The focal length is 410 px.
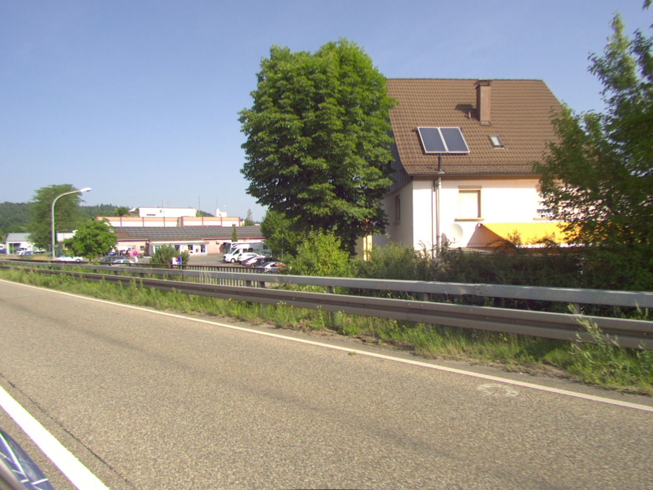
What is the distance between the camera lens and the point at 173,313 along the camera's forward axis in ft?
33.3

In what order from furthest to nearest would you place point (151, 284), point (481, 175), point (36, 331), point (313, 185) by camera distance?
point (313, 185)
point (481, 175)
point (151, 284)
point (36, 331)

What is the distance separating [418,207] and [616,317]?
13325 millimetres

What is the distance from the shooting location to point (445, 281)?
860cm

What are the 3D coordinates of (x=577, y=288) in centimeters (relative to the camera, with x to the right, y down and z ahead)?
(408, 68, 658)

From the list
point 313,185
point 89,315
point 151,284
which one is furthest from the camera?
point 313,185

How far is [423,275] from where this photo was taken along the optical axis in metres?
8.26

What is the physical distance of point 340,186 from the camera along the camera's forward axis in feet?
57.0

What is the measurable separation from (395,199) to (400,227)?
182 cm

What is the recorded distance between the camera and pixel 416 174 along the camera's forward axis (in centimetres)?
1782

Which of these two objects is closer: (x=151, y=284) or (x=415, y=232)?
(x=151, y=284)

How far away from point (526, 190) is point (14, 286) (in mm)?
25330

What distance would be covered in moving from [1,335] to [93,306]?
4.57m

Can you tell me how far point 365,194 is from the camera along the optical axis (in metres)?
20.9

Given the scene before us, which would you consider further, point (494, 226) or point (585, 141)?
point (494, 226)

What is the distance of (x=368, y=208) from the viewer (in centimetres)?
1909

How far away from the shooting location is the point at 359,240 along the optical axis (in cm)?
1959

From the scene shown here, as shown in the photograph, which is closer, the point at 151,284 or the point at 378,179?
the point at 151,284

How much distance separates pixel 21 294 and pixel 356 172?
1462cm

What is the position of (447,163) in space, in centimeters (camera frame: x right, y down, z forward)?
(567, -371, 1888)

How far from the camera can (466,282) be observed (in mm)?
7794

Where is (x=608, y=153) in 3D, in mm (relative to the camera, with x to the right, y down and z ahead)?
(3927, -1234, 5622)

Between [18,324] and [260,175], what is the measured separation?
36.6 feet
